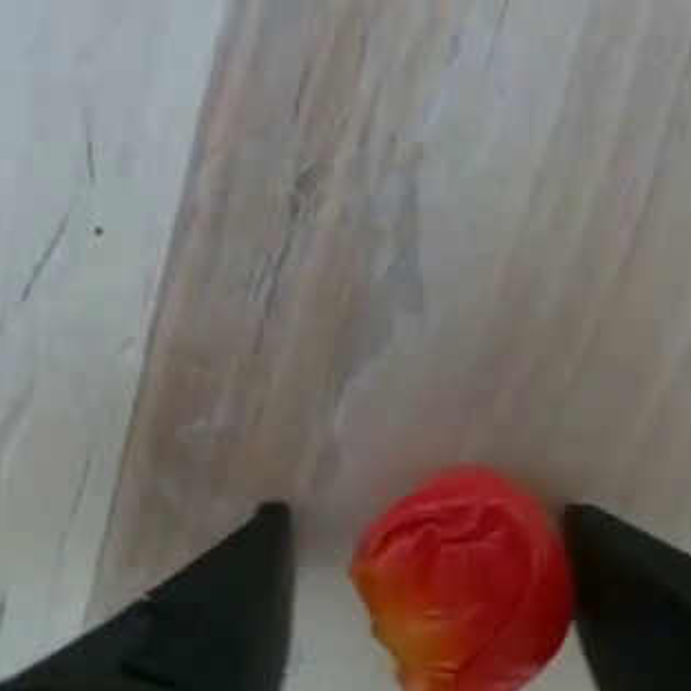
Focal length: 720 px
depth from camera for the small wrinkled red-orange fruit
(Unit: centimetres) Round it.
Around 9 centimetres.
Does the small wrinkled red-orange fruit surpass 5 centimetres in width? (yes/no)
No.
